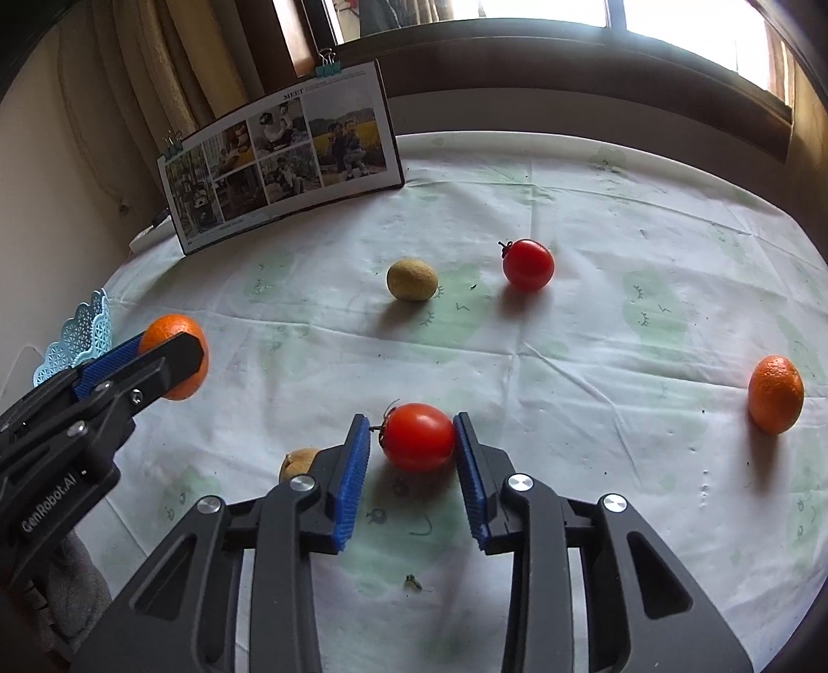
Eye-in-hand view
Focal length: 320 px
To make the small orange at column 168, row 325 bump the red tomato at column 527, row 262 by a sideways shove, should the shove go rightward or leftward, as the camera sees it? Rightward
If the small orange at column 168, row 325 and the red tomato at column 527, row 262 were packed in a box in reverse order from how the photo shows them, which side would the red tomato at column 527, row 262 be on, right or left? Left
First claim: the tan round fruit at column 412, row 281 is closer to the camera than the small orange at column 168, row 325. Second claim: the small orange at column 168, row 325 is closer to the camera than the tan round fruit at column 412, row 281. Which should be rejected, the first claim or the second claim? The first claim
